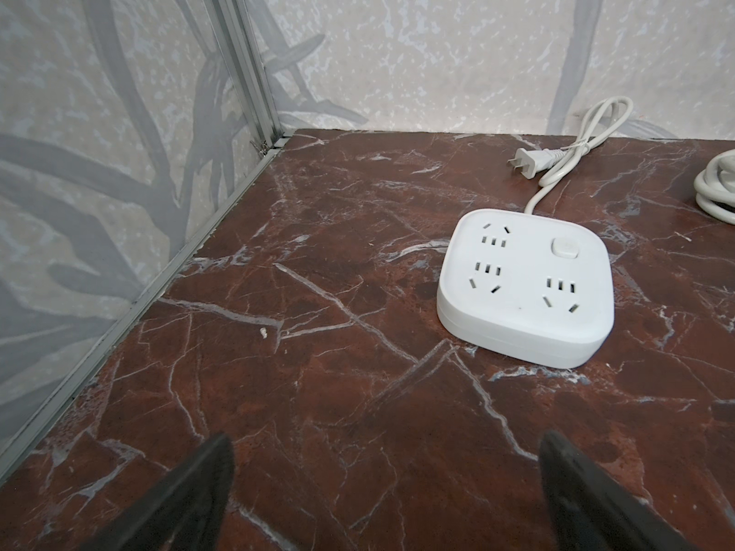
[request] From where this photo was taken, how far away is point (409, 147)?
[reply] Seen from the camera, point (409, 147) lies at a depth of 14.3 inches.
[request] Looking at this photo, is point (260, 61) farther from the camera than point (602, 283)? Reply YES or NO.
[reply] YES
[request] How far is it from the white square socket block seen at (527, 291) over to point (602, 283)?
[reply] The direct distance between the white square socket block seen at (527, 291) and point (602, 283) works out to 1.8 inches.
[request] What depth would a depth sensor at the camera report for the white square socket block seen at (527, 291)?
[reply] The scene depth at the white square socket block seen at (527, 291) is 7.0 inches.
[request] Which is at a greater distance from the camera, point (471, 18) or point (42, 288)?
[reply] Between point (471, 18) and point (42, 288), the more distant from the lens is point (471, 18).
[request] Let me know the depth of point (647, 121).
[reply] The distance from the camera to point (647, 121) is 13.5 inches.
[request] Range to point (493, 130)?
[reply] Looking through the camera, point (493, 130) is about 15.5 inches away.
